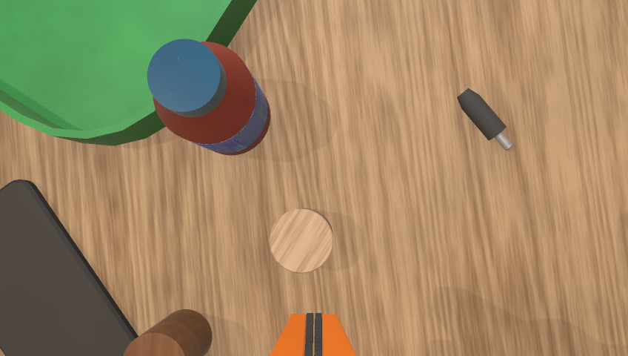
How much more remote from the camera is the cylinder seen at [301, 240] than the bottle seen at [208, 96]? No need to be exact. Roughly 6 cm
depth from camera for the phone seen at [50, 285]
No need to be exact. Roughly 29 cm
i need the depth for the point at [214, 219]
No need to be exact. Roughly 30 cm
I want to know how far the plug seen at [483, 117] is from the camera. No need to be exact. Roughly 28 cm
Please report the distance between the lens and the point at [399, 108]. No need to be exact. Roughly 30 cm
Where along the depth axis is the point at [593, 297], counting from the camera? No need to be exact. Roughly 29 cm
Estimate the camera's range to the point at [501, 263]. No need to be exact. Roughly 29 cm
